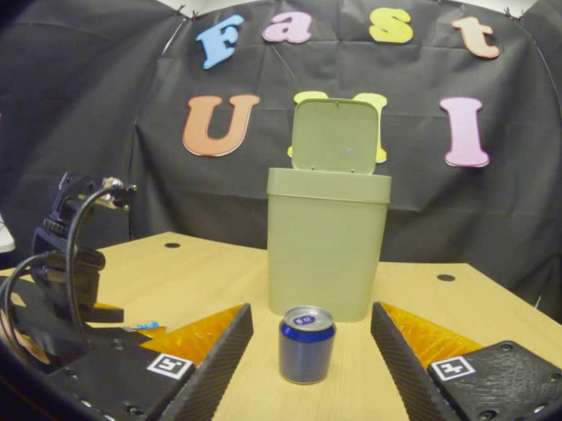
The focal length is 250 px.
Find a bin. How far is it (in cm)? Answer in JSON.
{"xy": [326, 253], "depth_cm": 38.3}
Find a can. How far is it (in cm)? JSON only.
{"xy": [305, 344], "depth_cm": 21.2}
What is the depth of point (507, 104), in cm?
66.8
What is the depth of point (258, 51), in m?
0.904
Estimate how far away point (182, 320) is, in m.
0.328
